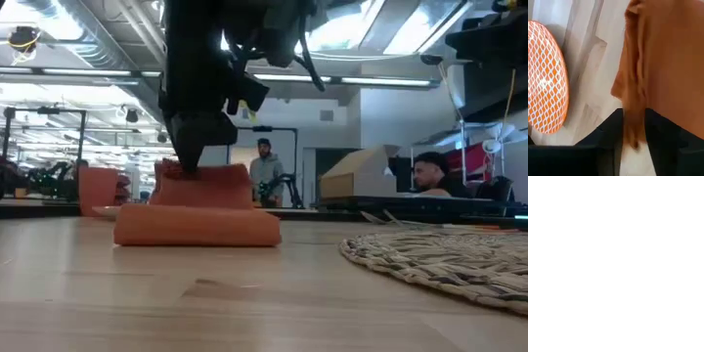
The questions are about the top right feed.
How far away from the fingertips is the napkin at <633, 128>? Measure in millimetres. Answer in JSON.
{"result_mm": 13}

